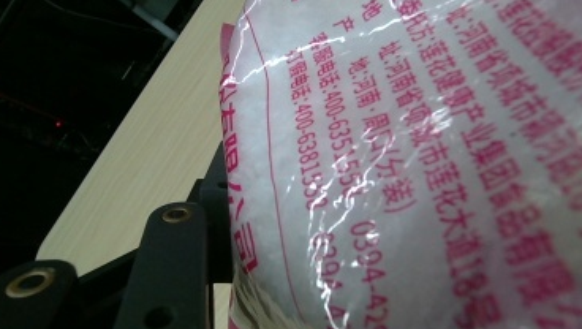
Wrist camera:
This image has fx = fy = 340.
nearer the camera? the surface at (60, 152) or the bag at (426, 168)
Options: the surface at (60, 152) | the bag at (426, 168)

the bag at (426, 168)

